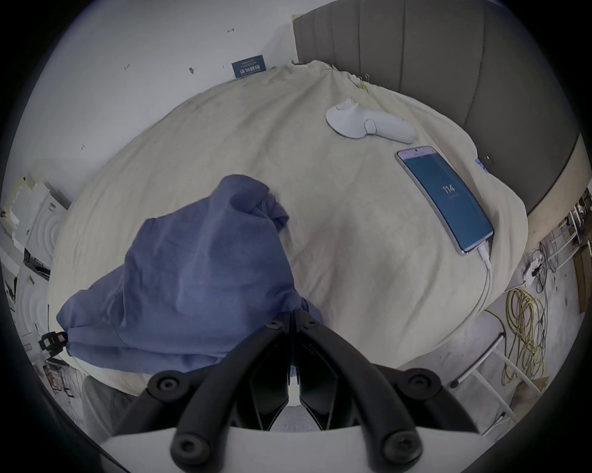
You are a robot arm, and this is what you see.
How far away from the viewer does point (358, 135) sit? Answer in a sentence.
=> The picture puts point (358, 135) at a depth of 21.3 cm.
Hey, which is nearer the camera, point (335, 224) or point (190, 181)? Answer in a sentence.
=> Of point (335, 224) and point (190, 181), the shallower in depth is point (335, 224).
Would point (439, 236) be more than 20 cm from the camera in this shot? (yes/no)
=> No.
